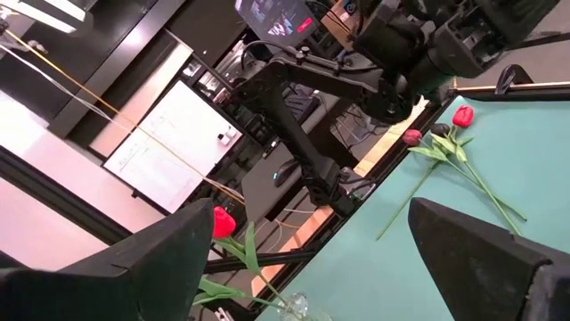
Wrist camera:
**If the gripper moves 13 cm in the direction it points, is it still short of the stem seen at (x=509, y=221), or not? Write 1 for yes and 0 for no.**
1

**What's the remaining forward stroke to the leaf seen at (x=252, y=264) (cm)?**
Something like 24.7 cm.

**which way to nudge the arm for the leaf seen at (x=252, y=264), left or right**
Confirmed: left.

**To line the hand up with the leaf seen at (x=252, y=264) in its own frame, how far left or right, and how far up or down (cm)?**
Move the gripper 6.7 cm left and 23.4 cm down.

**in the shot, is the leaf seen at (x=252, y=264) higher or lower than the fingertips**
In the shot, the leaf seen at (x=252, y=264) appears lower than the fingertips.

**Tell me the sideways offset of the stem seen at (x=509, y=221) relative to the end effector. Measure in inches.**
That's 11.6 in right.

